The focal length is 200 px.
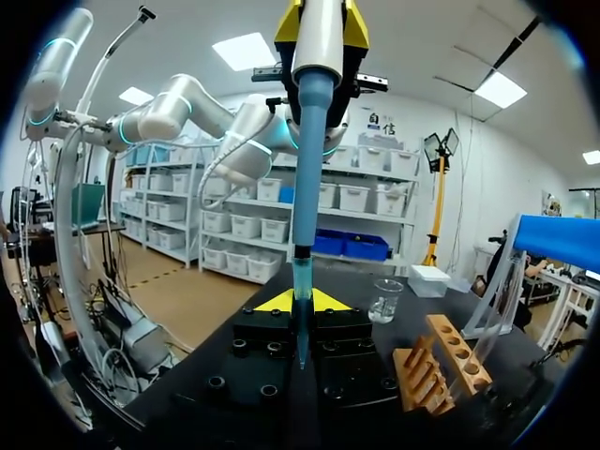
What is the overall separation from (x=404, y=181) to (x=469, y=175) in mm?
1239

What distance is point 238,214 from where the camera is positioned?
2549 millimetres

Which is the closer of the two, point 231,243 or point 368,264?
point 368,264

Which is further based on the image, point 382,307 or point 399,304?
point 399,304

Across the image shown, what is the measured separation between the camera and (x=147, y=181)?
2.404 meters

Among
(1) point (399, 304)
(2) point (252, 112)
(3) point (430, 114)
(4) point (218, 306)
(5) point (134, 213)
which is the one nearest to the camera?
(2) point (252, 112)

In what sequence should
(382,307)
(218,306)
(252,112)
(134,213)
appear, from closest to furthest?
(252,112)
(382,307)
(218,306)
(134,213)

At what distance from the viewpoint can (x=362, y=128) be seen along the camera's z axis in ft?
7.343

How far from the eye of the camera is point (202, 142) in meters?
2.159

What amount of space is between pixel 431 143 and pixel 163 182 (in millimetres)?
3529

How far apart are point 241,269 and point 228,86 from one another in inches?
104.95

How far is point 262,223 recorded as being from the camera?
80.15 inches

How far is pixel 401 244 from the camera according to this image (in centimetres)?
210.5

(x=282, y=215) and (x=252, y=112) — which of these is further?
(x=282, y=215)

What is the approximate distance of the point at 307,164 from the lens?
8.0 cm

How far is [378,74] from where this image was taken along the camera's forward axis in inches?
70.60

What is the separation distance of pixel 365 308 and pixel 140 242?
386.5 cm

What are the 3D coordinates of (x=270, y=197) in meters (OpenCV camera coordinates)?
(-0.347, -0.223, 2.026)

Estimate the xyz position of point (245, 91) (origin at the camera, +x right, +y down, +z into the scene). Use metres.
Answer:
(-0.930, -2.017, 2.565)

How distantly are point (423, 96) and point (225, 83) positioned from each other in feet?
9.329

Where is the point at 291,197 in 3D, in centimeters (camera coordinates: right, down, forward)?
(-12.8, -21.5, 196.8)

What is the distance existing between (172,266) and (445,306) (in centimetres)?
275.2

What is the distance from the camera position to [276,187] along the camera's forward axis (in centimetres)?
200.5
